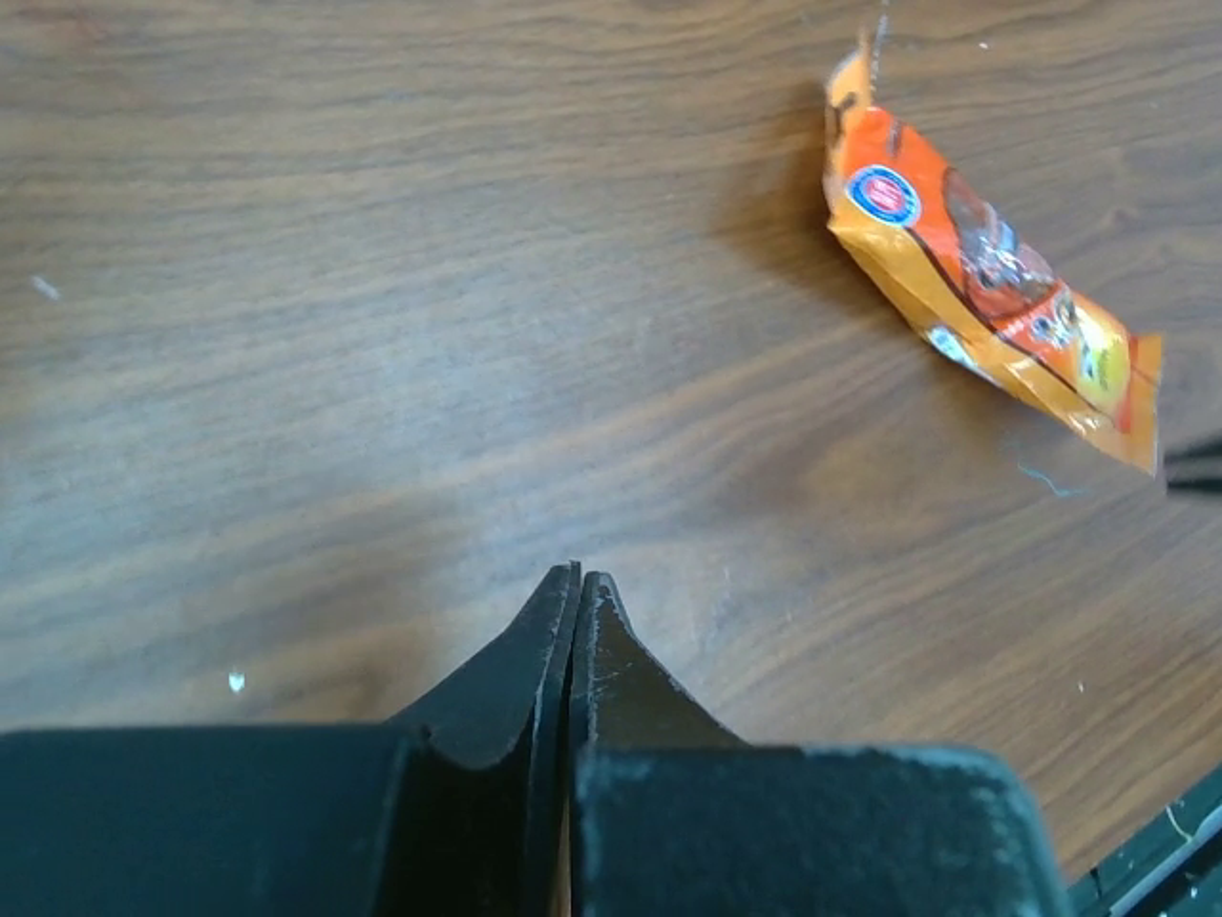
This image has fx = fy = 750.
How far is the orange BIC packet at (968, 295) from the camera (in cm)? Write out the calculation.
Physical size ≈ 4.8 cm
Edge pixels: (926, 337), (1024, 241)
Size in pixels = √((1024 − 926)² + (337 − 241)²) = 137 px
Distance from the camera = focal length × physical size ÷ size in pixels = 750 × 4.8 ÷ 137 = 26.3 cm
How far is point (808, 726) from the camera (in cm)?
24.8
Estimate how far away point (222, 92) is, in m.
0.189
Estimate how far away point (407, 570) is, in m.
0.201
